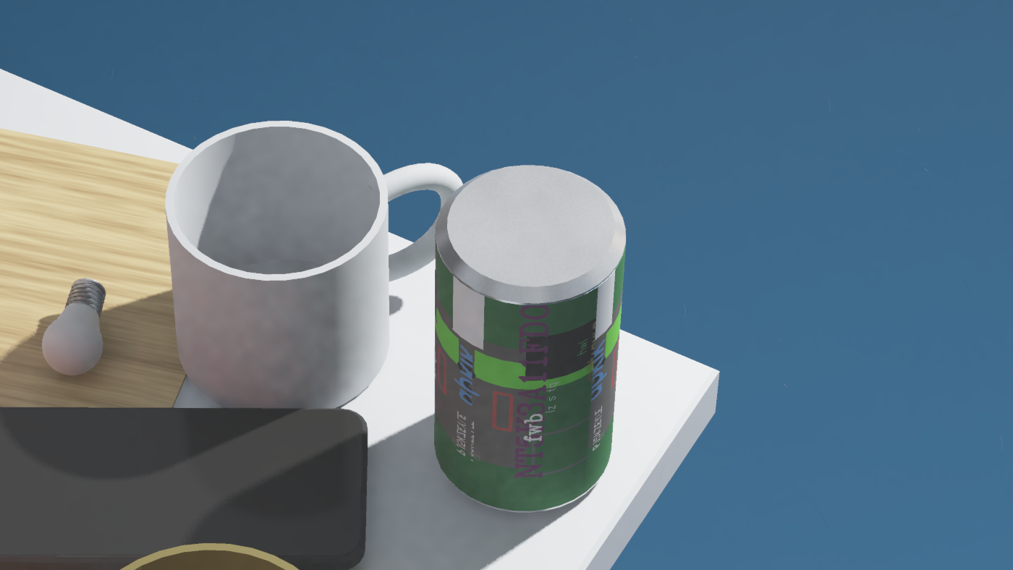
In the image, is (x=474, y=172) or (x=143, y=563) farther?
(x=474, y=172)

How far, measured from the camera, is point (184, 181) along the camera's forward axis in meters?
1.164

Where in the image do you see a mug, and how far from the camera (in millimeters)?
(286,227), 1217 millimeters

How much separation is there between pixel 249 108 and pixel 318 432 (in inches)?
54.39

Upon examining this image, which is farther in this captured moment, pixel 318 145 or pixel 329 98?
pixel 329 98

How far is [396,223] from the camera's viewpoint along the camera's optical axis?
2444mm

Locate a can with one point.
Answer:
[527, 336]

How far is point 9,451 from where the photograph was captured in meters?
1.156

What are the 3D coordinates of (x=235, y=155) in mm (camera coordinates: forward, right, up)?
(1181, -102, 49)

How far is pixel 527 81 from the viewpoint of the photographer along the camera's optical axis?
2554 mm

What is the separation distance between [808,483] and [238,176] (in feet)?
3.764

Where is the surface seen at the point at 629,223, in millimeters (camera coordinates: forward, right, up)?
(2448, 96, 48)

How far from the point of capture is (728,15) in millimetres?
2612

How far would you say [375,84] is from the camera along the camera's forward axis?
2.548 m

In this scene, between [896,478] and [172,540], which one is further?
[896,478]

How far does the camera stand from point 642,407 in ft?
3.903

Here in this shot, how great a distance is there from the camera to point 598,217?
1088mm

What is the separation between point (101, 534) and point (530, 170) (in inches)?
8.02

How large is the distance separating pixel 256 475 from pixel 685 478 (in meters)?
1.150
